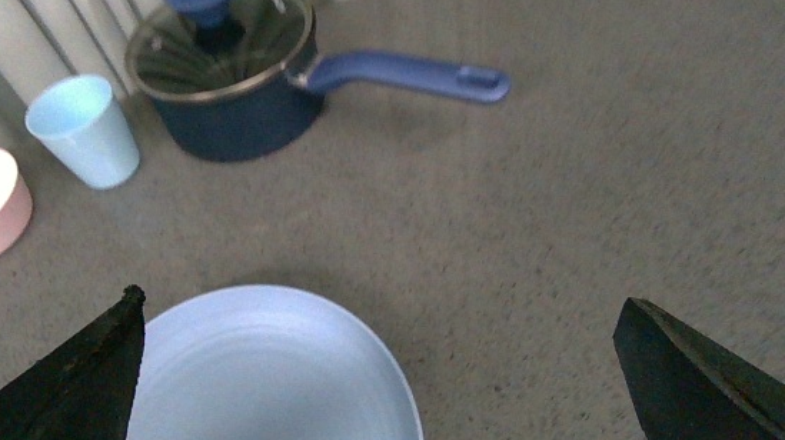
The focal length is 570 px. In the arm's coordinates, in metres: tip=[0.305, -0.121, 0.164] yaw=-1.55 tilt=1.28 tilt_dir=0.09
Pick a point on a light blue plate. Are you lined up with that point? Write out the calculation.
Light blue plate: at (263, 410)
Where the gripper would land if lowered vertically: below the image
Gap right in the image ≈ -0.108 m
Gap up in the image ≈ 0.090 m
Image right, in the arm's axes = (cos(yaw), sin(yaw)) = (cos(-1.55), sin(-1.55)) = (0.021, -1.000)
Image up, in the arm's axes = (-sin(yaw), cos(yaw)) = (1.000, 0.021)
Move = gap right × image right + gap up × image up = -0.108 × (0.021, -1.000) + 0.090 × (1.000, 0.021) = (0.088, 0.110) m
Target = tip + move = (0.305, -0.121) + (0.088, 0.110) = (0.393, -0.011) m
Length of the move = √(0.088² + 0.110²) = 0.141 m
Lined up (within 0.02 m)? 0.141 ≥ 0.02, so no
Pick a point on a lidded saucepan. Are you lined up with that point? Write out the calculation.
Lidded saucepan: at (229, 87)
Where the gripper would land if lowered vertically: below the image
Gap right in the image ≈ -0.127 m
Gap up in the image ≈ 0.309 m
Image right, in the arm's axes = (cos(yaw), sin(yaw)) = (cos(-1.55), sin(-1.55)) = (0.021, -1.000)
Image up, in the arm's axes = (-sin(yaw), cos(yaw)) = (1.000, 0.021)
Move = gap right × image right + gap up × image up = -0.127 × (0.021, -1.000) + 0.309 × (1.000, 0.021) = (0.306, 0.133) m
Target = tip + move = (0.305, -0.121) + (0.306, 0.133) = (0.611, 0.012) m
Length of the move = √(0.306² + 0.133²) = 0.334 m
Lined up (within 0.02 m)? 0.334 ≥ 0.02, so no
